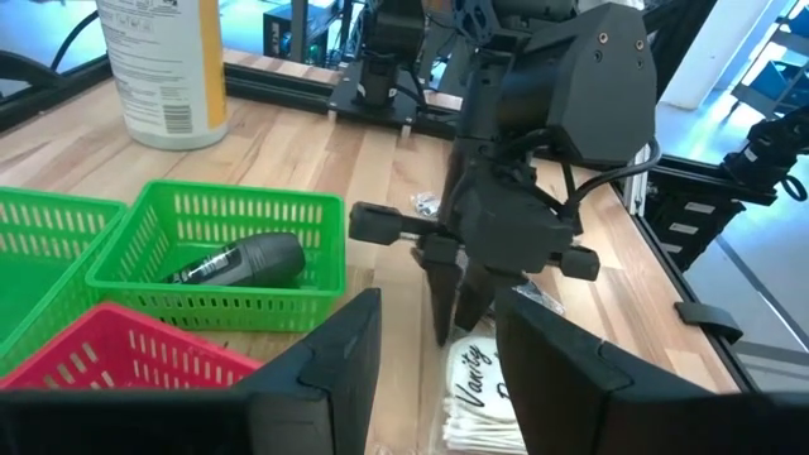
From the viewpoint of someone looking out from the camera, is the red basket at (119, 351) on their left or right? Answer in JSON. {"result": "left"}
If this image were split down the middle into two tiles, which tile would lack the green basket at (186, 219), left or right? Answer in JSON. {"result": "right"}
